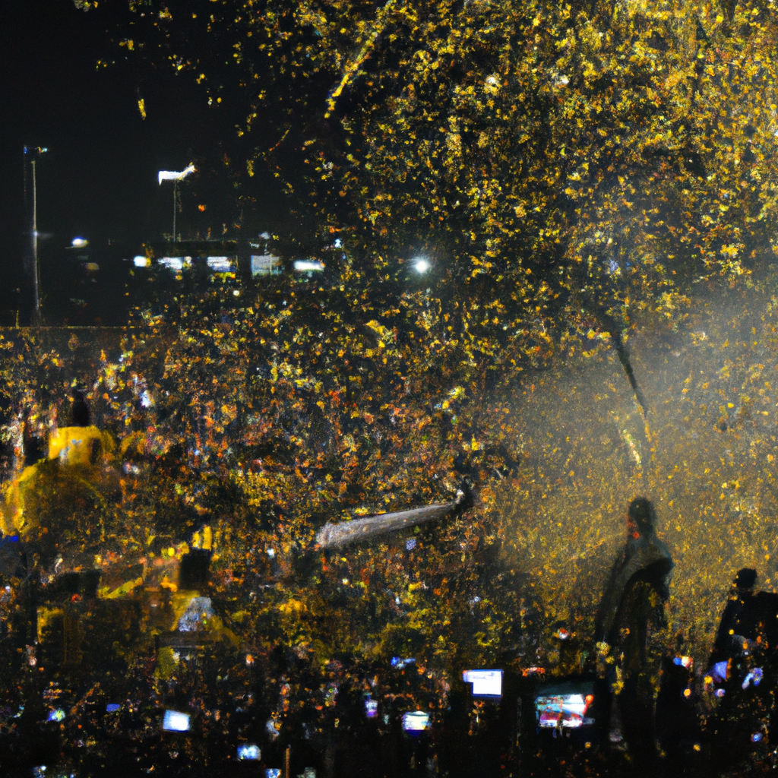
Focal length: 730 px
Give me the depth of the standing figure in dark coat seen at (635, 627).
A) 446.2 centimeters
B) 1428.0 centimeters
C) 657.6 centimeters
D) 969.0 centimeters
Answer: A
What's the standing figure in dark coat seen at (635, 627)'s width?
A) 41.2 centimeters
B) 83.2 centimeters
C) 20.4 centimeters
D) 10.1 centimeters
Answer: A
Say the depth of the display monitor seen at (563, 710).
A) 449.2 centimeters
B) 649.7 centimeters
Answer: A
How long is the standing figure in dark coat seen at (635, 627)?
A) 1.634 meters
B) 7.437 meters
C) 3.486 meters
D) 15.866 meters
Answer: A
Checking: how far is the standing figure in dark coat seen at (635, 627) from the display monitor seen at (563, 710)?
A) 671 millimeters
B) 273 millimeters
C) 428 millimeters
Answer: A
